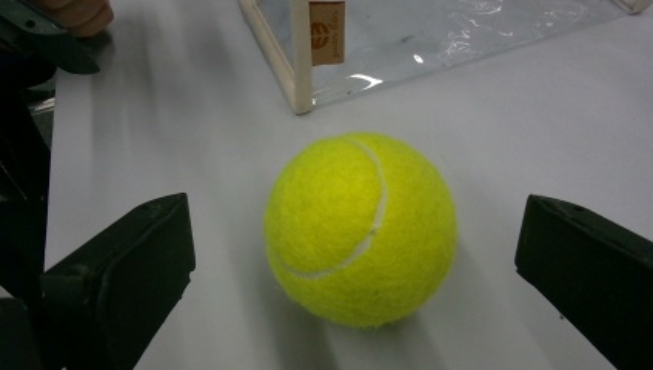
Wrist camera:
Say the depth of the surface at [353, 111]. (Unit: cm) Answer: 19.5 centimeters
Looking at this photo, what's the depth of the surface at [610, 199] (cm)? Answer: 15.9 centimeters
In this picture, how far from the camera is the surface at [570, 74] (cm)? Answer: 20.3 centimeters
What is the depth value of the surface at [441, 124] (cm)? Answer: 18.8 centimeters
